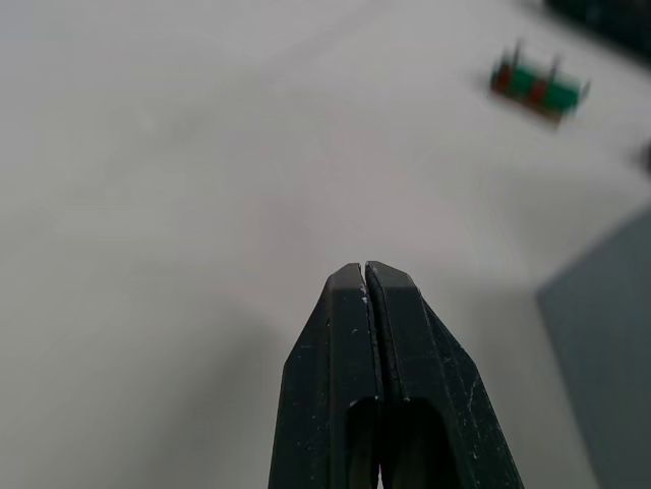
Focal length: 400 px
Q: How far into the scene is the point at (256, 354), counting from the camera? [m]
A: 0.105 m
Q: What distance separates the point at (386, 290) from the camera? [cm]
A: 7.5 cm
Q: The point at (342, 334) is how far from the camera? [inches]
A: 2.6 in
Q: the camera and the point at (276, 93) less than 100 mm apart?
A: No
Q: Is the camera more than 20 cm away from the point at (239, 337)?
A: No
